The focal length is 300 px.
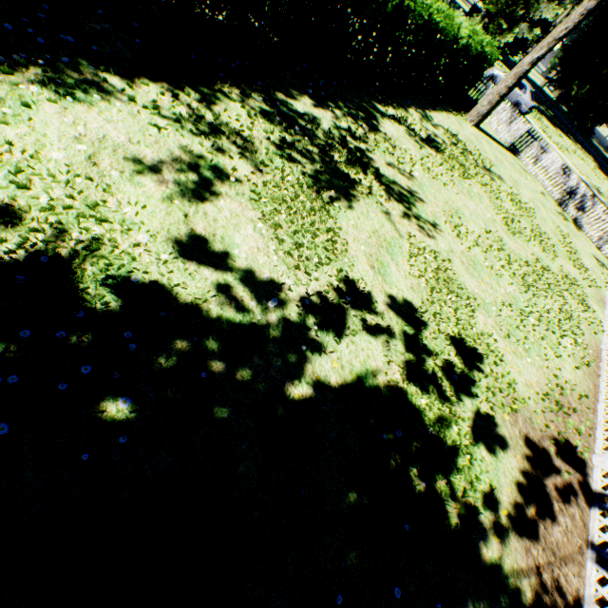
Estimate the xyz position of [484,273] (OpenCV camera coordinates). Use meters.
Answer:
(4.67, -0.80, 7.85)

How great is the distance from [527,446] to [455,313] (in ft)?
8.61

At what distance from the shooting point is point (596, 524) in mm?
5141

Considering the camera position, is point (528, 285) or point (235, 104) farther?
point (528, 285)

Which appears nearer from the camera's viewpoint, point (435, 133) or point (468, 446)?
point (468, 446)

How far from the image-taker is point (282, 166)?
223 inches

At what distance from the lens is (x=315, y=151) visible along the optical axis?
6578 millimetres

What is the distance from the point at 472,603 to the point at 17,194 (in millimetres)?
6780

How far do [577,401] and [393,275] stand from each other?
551cm

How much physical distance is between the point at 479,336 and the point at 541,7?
38.2 meters

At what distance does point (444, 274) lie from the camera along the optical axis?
22.0 ft

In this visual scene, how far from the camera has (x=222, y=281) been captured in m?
3.91

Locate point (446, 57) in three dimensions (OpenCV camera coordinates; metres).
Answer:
(6.05, -10.43, 12.87)

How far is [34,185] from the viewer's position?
332 cm

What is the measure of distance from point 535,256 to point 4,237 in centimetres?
1318

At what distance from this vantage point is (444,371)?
5.11 meters

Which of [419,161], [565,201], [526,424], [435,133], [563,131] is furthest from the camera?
[563,131]

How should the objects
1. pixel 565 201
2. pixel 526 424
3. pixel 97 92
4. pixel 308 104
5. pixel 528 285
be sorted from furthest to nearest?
pixel 565 201 → pixel 528 285 → pixel 308 104 → pixel 526 424 → pixel 97 92

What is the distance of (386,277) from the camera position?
18.6 ft

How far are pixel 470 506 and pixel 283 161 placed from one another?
20.4ft

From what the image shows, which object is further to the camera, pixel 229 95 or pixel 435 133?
pixel 435 133

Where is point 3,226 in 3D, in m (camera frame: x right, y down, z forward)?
(-2.95, -0.76, 2.99)

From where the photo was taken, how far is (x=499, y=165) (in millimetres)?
14000
